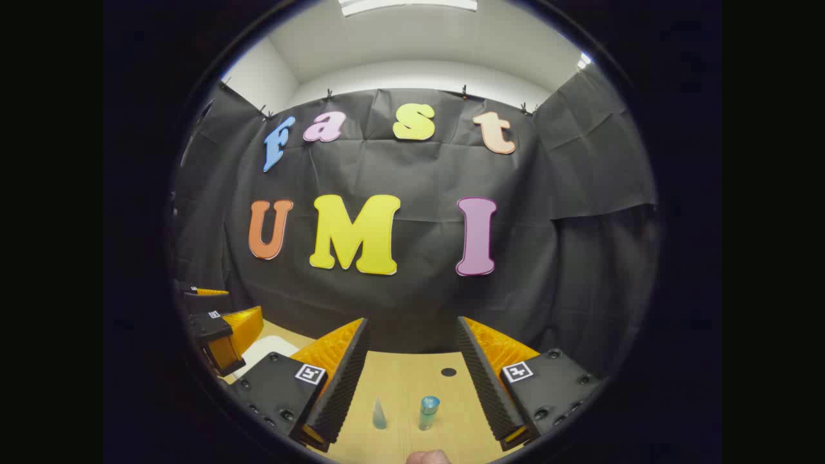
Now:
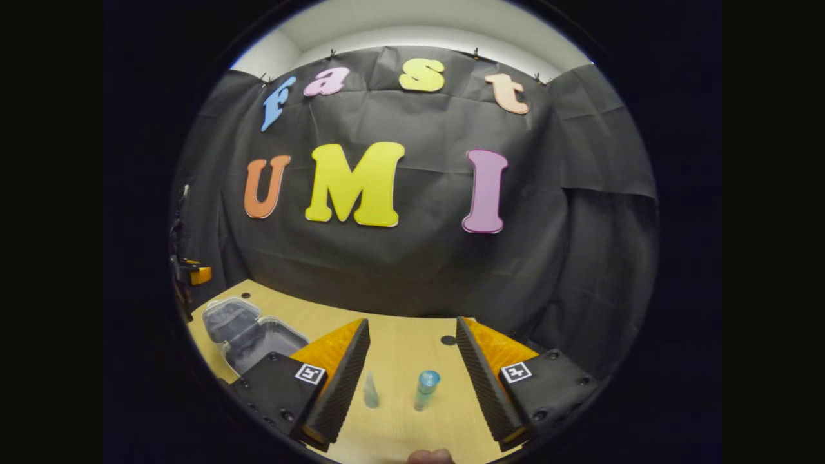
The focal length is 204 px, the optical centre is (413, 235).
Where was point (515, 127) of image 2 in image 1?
[503, 168]
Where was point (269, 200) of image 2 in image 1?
[273, 243]
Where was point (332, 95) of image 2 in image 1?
[330, 143]
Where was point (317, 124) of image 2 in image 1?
[317, 173]
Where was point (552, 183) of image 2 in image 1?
[540, 217]
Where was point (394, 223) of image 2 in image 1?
[393, 271]
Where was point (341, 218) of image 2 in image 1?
[344, 266]
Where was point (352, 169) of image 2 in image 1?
[352, 220]
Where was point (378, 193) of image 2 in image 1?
[377, 244]
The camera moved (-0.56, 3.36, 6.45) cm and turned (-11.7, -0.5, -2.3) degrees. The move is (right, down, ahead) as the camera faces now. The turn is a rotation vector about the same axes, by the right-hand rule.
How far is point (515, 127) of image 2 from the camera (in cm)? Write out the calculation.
Same point in image 1: (503, 168)
Lens distortion: too large to triangulate
Depth ~ 65.2 cm
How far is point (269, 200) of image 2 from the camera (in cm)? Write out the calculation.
Same point in image 1: (273, 243)
Lens distortion: too large to triangulate
Depth ~ 72.0 cm
